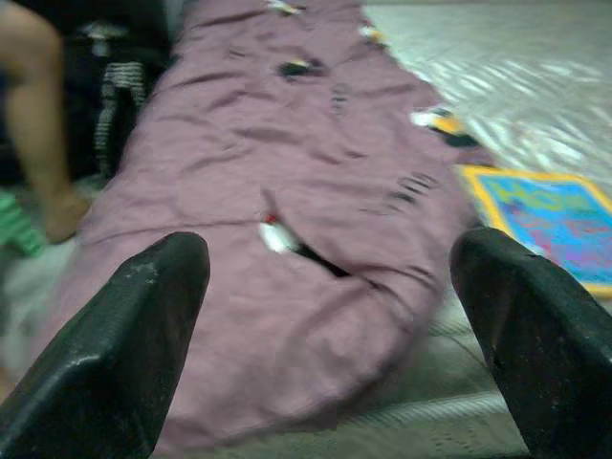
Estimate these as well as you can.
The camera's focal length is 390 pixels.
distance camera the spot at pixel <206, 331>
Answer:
25.3 centimetres
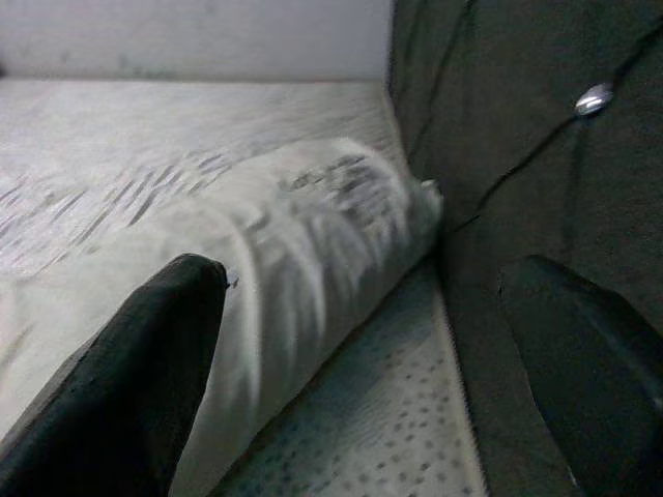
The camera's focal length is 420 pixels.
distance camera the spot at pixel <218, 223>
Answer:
44.1 centimetres
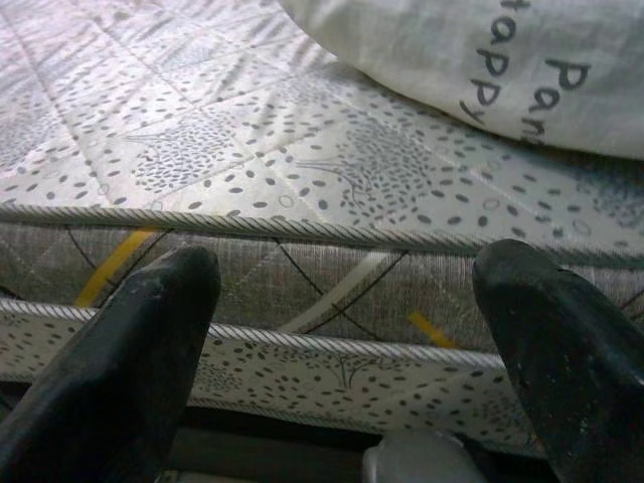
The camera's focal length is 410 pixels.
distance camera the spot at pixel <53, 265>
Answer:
25.9 centimetres
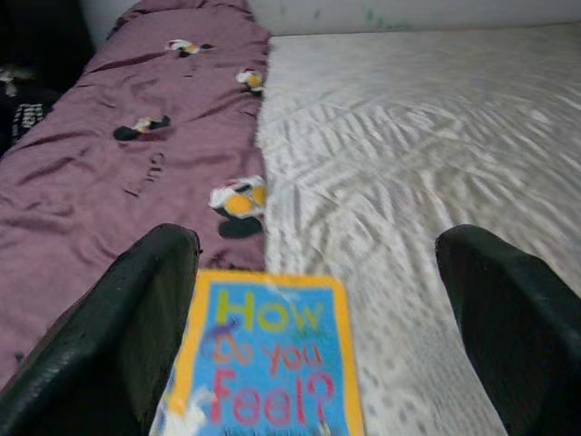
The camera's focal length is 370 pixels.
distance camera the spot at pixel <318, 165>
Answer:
60.2 centimetres
